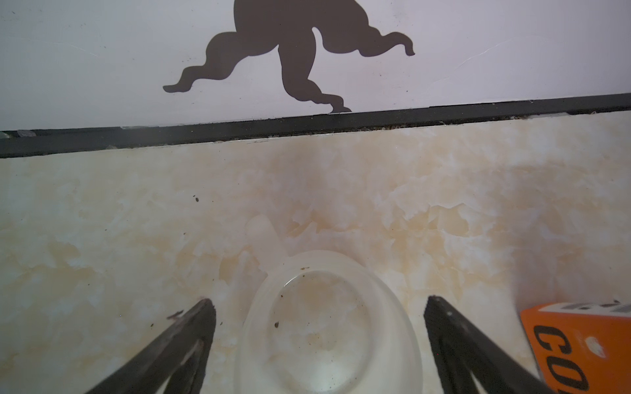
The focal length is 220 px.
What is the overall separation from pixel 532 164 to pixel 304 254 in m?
0.254

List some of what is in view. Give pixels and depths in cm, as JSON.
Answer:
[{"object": "pale translucent round dish", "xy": [328, 340], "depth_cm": 16.3}, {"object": "orange-ended holder", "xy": [580, 348], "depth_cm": 13.7}]

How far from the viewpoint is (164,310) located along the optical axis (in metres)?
0.167

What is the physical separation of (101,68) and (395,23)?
27.2 centimetres

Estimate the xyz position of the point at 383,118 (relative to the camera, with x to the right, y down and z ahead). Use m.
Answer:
(0.079, -0.079, 0.269)

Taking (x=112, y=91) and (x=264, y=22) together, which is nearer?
(x=264, y=22)

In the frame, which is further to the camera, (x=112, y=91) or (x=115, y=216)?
(x=112, y=91)

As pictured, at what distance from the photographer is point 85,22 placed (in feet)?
0.559

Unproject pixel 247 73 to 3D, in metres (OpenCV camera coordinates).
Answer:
(-0.072, -0.107, 0.221)

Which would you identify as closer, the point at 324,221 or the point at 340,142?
the point at 324,221

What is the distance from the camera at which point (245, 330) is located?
164mm

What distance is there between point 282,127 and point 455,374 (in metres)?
0.233

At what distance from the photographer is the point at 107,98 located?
0.223 meters

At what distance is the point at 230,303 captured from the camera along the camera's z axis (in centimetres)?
17.0

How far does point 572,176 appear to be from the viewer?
228mm

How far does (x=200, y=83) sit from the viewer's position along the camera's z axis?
0.731 feet

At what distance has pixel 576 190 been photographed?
222mm

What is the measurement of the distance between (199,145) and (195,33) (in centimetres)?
9.2
